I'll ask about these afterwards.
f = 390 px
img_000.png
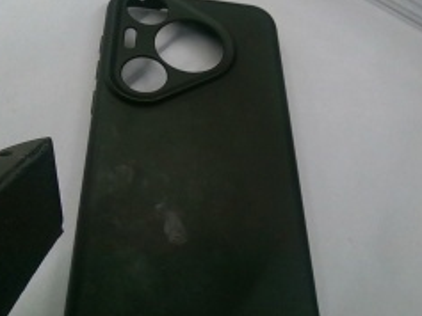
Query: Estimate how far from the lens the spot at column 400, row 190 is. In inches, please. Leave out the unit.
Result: 6.4
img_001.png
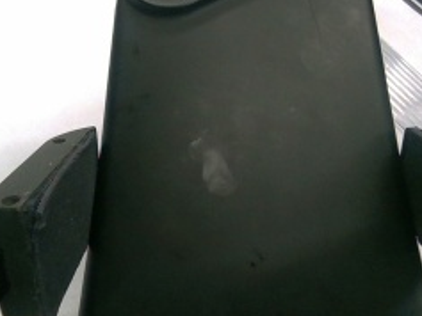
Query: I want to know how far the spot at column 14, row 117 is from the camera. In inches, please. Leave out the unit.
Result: 7.1
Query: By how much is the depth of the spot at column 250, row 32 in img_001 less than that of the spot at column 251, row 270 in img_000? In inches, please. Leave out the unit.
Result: 0.9
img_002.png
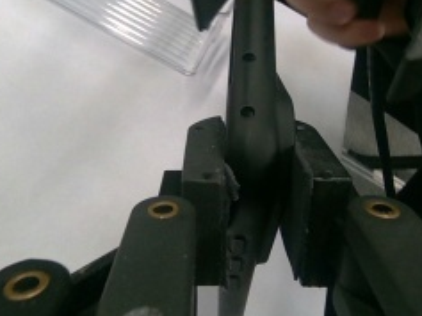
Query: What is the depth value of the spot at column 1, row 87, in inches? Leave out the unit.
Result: 10.7
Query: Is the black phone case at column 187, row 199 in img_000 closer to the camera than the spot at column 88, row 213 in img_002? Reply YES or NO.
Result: YES
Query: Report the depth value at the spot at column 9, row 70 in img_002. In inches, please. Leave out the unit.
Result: 11.2
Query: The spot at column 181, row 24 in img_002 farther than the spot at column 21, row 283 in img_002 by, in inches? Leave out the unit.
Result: 13.3
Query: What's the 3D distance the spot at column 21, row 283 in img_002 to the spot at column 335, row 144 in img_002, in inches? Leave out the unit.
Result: 14.4
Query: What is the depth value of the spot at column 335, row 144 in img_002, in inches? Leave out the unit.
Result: 15.4
